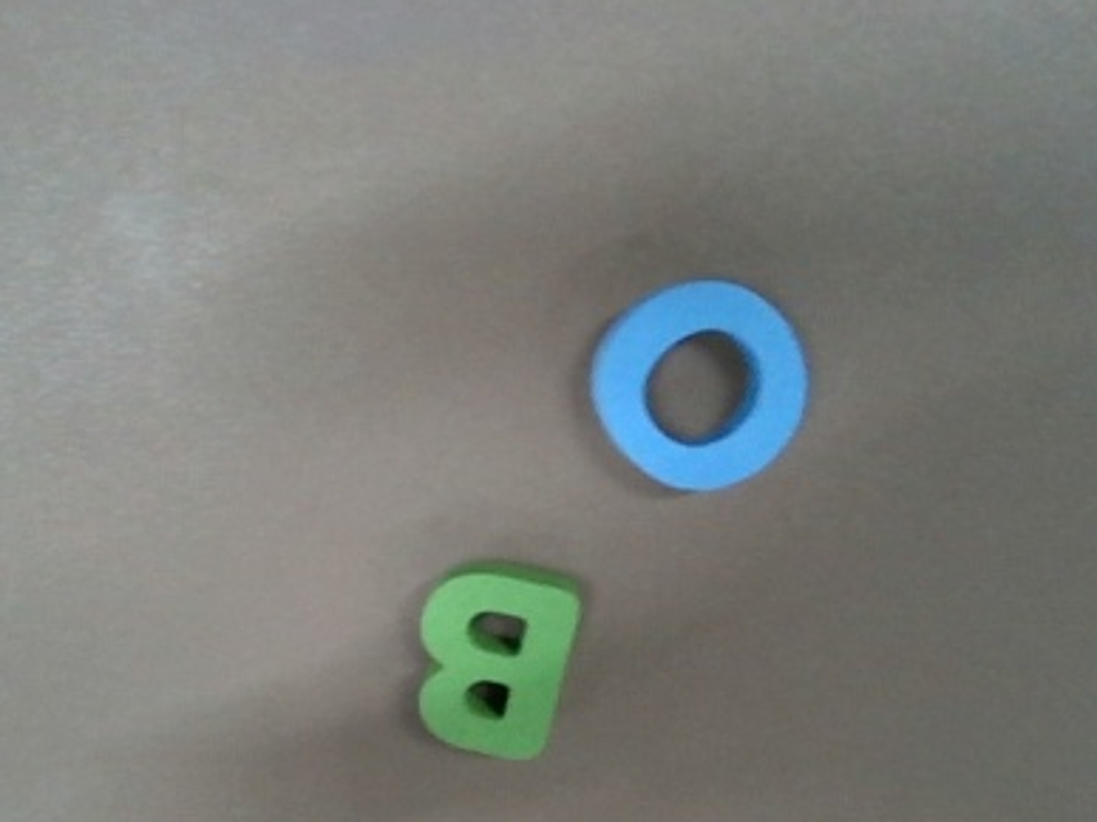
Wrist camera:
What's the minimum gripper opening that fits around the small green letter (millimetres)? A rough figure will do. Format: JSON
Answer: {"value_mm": 24}
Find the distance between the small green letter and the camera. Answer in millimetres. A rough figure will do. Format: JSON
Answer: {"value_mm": 187}
